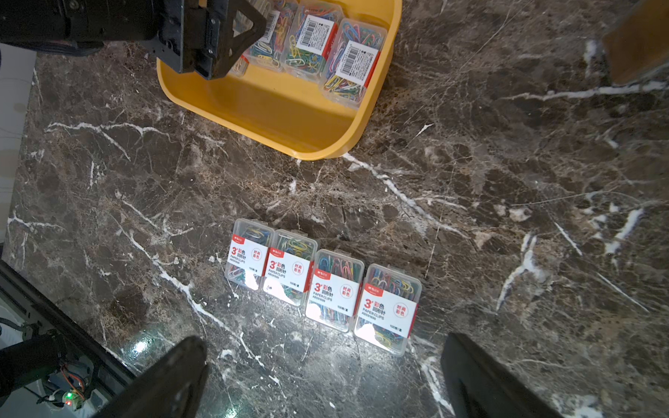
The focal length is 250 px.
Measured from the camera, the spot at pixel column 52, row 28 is 135 millimetres away.
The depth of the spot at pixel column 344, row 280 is 252 millimetres.
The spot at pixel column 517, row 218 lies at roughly 230 millimetres from the camera.
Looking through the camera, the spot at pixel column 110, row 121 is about 383 millimetres away.
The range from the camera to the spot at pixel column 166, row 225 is 351 millimetres.
